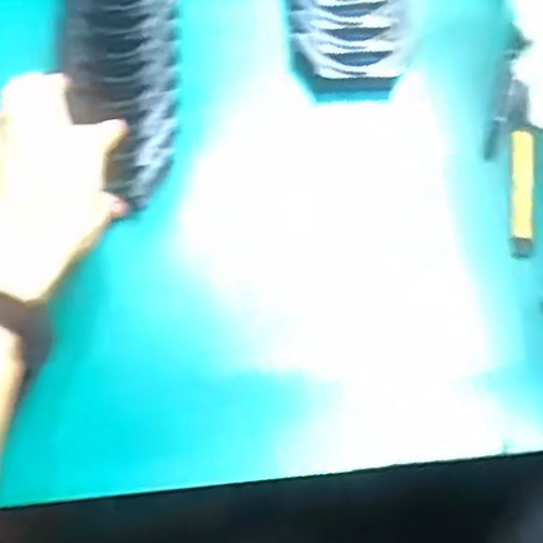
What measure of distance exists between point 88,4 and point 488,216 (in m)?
0.337

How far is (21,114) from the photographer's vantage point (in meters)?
0.471

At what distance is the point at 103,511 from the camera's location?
0.649m

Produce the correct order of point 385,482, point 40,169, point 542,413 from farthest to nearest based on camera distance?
point 385,482, point 542,413, point 40,169

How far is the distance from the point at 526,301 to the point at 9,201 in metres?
0.345

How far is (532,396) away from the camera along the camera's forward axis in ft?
1.750

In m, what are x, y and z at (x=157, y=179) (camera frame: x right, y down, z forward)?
(-0.081, -0.065, 0.532)

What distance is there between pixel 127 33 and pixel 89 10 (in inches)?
1.35

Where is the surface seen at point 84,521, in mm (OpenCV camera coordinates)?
(-164, 220, 641)

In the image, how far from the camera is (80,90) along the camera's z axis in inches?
21.78

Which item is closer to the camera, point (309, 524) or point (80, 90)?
point (80, 90)

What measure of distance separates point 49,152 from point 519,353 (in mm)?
346

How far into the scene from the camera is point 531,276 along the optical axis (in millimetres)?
523

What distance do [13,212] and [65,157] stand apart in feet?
0.174

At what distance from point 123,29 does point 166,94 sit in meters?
0.067

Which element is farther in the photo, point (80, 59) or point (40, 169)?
point (80, 59)

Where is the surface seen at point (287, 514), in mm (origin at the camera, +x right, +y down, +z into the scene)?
(13, 205, 627)

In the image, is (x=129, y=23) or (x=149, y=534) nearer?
(x=129, y=23)

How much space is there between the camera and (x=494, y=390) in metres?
0.563

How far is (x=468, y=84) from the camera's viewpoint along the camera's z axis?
567 mm

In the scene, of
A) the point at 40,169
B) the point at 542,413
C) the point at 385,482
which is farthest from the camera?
the point at 385,482

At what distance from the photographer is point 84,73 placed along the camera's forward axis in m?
0.556

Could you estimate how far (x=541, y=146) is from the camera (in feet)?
1.838
